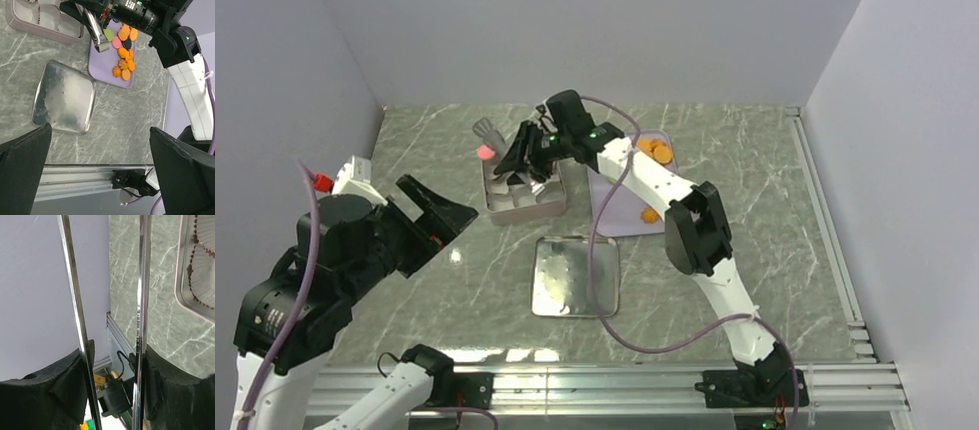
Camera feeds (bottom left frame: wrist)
Between the spot at pixel <2, 376> and the spot at pixel <211, 279>, the one that comes first in depth is the spot at pixel <211, 279>.
Between the spot at pixel <15, 325> and the spot at pixel <207, 234>, the one that comes first in depth is the spot at pixel <207, 234>.
Between the spot at pixel <95, 237> and the spot at pixel <190, 307>, the one that comes first in depth is the spot at pixel <190, 307>.
